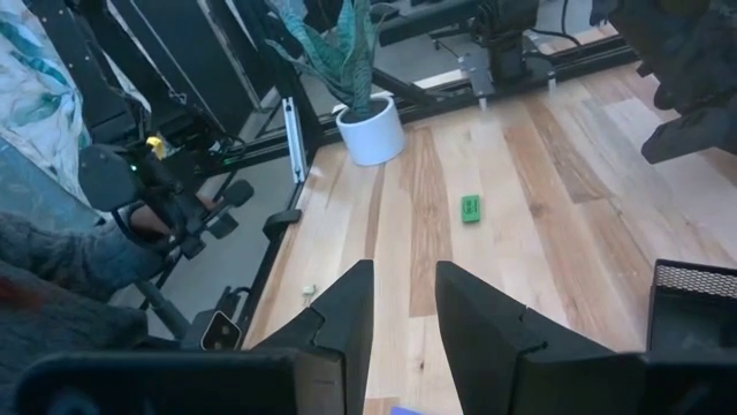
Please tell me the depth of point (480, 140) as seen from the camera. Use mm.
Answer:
546 mm
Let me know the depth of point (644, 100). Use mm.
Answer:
486 mm
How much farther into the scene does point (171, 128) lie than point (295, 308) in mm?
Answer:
285 mm
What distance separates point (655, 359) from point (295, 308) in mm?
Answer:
407 mm
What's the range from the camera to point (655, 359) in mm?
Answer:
36 mm
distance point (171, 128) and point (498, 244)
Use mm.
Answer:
626 mm
